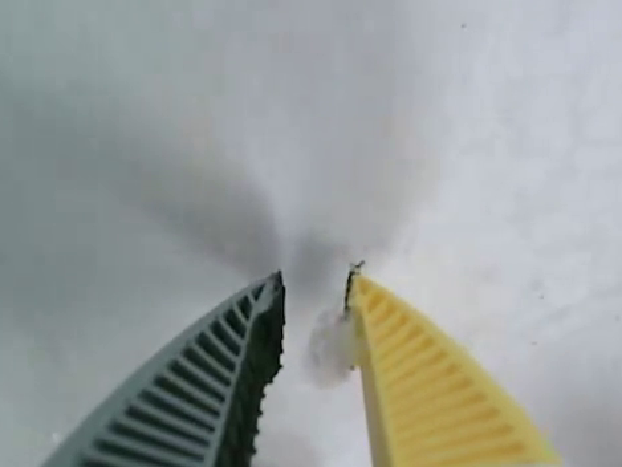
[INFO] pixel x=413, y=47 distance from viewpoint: 12.6 centimetres
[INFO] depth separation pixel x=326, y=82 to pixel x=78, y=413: 3.3 centimetres
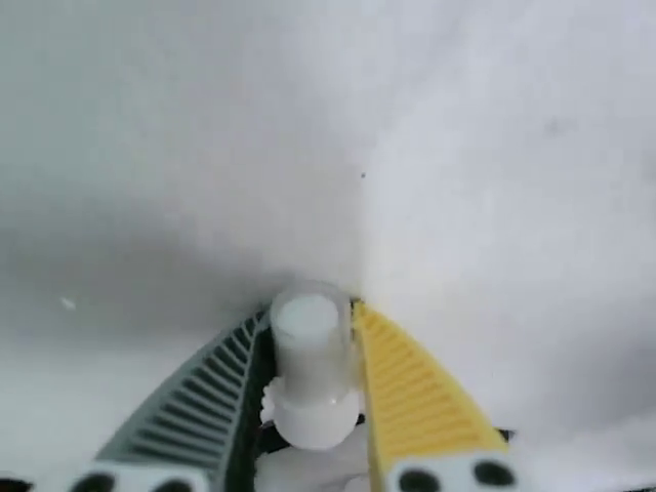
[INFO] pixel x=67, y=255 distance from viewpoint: 11.3 centimetres
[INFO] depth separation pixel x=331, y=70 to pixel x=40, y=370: 4.8 centimetres
